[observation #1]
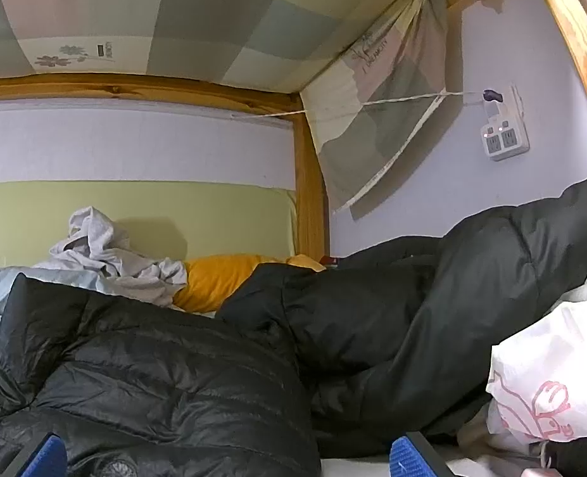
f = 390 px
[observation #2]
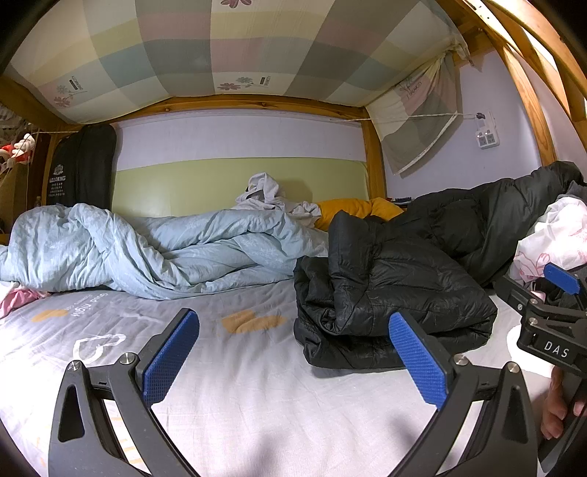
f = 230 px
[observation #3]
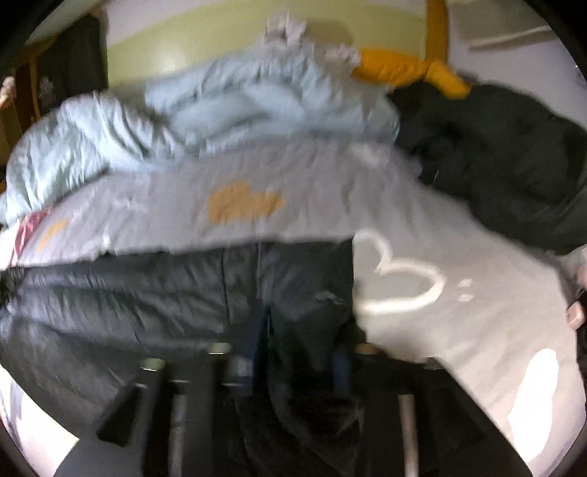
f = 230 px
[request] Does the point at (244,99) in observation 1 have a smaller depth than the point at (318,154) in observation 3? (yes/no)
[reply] no
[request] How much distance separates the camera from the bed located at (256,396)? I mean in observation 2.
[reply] 210 mm
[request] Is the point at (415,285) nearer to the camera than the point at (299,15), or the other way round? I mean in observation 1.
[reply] the point at (415,285)
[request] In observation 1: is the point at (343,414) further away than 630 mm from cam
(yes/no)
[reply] no
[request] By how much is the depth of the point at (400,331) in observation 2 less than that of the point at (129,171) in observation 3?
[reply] 386 mm
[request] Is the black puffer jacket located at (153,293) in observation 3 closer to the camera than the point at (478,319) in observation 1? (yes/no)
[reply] yes
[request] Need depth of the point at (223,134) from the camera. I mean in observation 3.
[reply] 503 mm
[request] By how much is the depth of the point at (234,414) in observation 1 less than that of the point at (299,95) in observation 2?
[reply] 769 mm
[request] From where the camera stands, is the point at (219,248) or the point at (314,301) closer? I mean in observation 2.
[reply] the point at (314,301)
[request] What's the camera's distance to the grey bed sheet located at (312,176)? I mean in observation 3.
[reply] 398 mm
